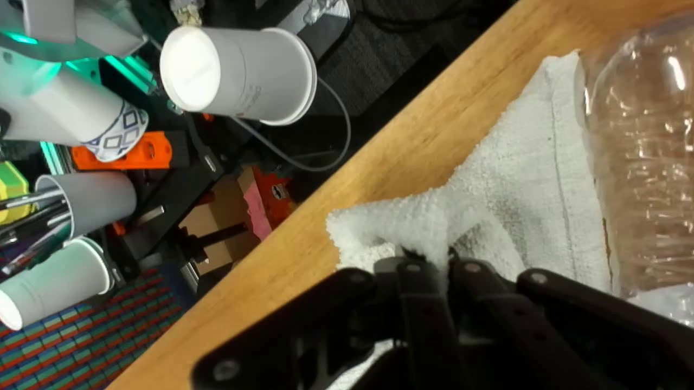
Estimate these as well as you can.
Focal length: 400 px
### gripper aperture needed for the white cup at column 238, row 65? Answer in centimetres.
6.7 cm

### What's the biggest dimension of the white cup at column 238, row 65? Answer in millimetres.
136 mm

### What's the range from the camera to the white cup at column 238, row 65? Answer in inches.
11.6 in

